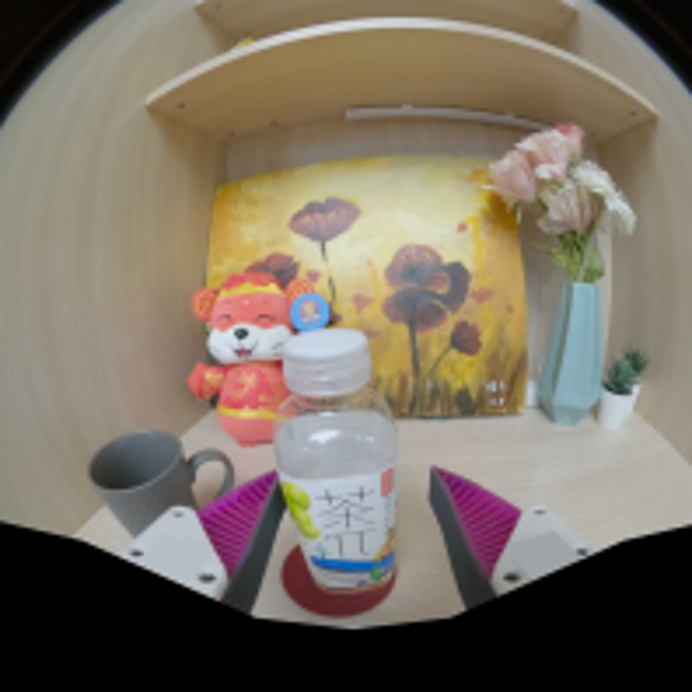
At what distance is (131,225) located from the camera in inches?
11.54

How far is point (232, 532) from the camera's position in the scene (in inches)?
3.64

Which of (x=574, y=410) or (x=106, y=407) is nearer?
(x=106, y=407)

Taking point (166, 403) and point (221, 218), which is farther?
point (221, 218)

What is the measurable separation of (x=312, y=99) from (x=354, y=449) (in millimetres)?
490

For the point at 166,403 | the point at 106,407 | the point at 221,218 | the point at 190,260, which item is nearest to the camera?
the point at 106,407

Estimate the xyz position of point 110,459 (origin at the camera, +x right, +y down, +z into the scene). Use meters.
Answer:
(-0.198, 0.093, 0.181)

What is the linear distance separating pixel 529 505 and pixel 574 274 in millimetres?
289

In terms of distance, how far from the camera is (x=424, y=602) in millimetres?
150

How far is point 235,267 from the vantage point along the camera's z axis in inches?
18.23

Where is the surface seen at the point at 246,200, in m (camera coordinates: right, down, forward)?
(-0.169, -0.245, 0.456)

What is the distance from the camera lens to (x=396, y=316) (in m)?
0.413

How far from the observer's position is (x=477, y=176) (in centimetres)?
38.0

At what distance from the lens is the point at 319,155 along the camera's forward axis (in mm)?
455

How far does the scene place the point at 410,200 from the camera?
40.3cm

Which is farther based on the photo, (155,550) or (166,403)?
(166,403)

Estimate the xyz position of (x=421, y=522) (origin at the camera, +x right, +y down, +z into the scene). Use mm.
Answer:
(67, 158, 236)

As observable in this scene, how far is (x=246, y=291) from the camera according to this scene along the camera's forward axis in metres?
0.368

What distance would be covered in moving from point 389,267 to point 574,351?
28.2 centimetres

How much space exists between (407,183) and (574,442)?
439mm

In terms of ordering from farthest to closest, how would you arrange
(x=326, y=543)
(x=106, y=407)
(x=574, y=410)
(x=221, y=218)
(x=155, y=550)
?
(x=221, y=218) > (x=574, y=410) > (x=106, y=407) > (x=326, y=543) > (x=155, y=550)

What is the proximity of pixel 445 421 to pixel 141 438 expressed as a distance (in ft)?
1.259

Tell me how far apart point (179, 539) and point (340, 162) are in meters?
0.500
